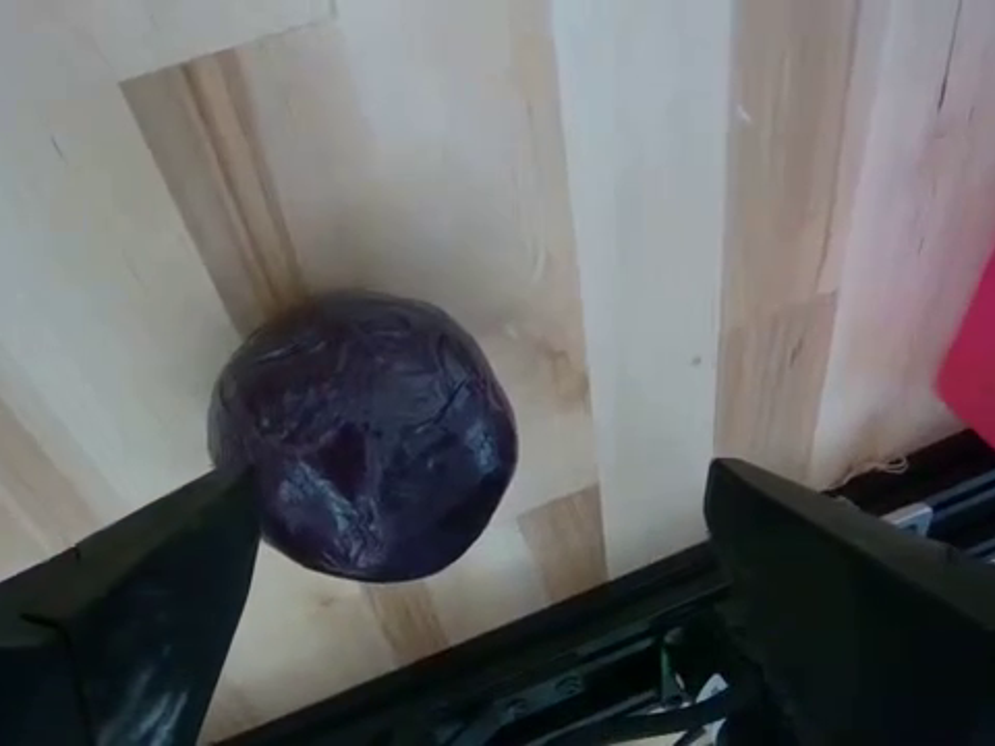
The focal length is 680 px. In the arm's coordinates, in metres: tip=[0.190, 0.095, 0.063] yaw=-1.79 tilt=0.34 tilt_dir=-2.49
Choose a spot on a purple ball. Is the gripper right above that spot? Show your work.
Purple ball: pixel (363, 432)
Spot straight below the gripper: (446, 403)
Error right in the image ≈ -0.017 m
Error up in the image ≈ -0.003 m
Image right, in the arm's axes = (cos(yaw), sin(yaw)) = (cos(-1.79), sin(-1.79)) = (-0.217, -0.976)
Image up, in the arm's axes = (-sin(yaw), cos(yaw)) = (0.976, -0.217)
Move = error right · image right + error up · image up = -0.017 · (-0.217, -0.976) + (-0.003) · (0.976, -0.217) = (0.001, 0.017) m
New position = tip + move = (0.190, 0.095) + (0.001, 0.017) = (0.191, 0.112) m
Length of the move = √(0.001² + 0.017²) = 0.017 m
Lined up (within 0.02 m)? 0.017 < 0.02, so yes
